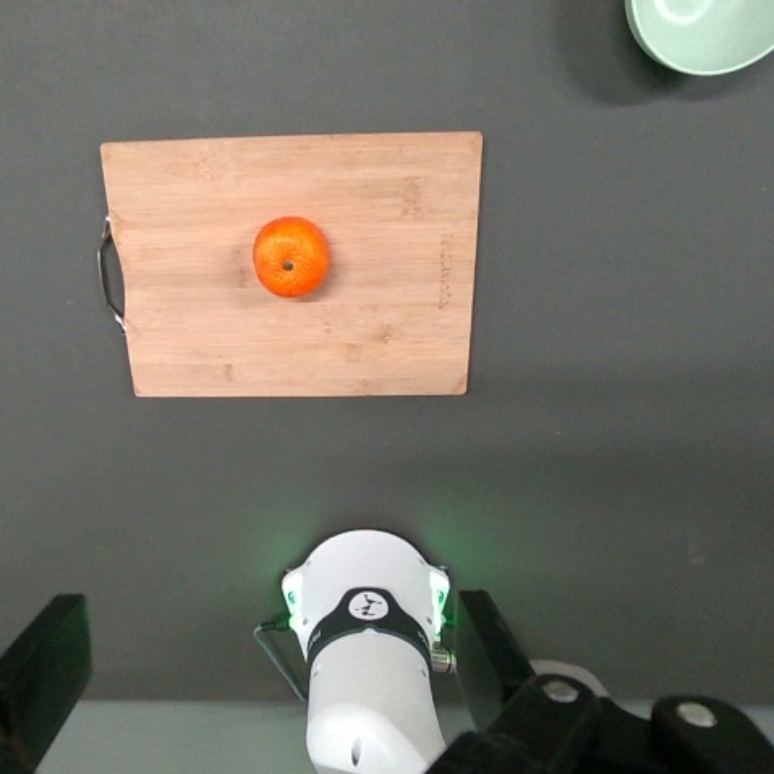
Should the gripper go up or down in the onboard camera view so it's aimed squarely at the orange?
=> up
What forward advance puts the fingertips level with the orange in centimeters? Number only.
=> 36.7
